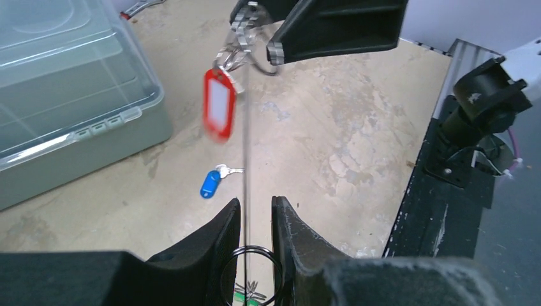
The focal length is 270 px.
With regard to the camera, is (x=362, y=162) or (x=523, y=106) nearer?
(x=523, y=106)

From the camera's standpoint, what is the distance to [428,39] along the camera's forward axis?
67.2 cm

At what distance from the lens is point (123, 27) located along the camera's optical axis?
317 mm

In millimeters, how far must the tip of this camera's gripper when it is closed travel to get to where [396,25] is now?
132

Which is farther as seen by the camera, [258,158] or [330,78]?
[330,78]

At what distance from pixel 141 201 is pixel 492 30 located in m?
0.78

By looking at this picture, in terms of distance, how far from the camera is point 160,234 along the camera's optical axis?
0.40 m

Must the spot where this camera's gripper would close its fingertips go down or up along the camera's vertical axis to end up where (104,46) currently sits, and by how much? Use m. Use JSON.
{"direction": "up", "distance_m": 0.146}

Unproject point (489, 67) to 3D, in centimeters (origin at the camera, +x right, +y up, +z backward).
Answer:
(29.3, 12.0, -37.0)

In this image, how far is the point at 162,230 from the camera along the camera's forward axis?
0.40 meters

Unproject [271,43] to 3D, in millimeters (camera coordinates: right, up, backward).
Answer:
(-2, 66, -161)

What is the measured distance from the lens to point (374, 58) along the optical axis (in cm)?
60.9

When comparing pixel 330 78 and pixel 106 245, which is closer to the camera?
pixel 106 245

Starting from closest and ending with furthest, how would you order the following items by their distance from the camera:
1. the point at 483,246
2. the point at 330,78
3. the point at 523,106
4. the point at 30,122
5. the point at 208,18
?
the point at 30,122 → the point at 523,106 → the point at 483,246 → the point at 330,78 → the point at 208,18

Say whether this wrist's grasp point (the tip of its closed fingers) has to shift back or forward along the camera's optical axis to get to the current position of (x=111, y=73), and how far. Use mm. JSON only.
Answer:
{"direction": "forward", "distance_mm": 177}

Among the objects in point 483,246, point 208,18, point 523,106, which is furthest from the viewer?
point 208,18

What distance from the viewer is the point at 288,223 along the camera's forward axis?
0.10 meters

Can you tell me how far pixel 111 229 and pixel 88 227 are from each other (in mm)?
34

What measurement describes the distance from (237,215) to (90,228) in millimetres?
391

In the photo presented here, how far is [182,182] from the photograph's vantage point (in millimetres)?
441

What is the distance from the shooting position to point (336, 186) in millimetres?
446

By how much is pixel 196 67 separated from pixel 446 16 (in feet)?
1.87

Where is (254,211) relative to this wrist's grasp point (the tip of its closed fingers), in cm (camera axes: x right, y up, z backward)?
(-2.2, -6.1, -27.2)

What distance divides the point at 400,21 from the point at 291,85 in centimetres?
40.2

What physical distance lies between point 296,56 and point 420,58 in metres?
0.57

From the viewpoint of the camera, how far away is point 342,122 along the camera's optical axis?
51.3cm

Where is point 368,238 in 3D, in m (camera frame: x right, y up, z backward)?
(0.139, -0.123, -0.406)
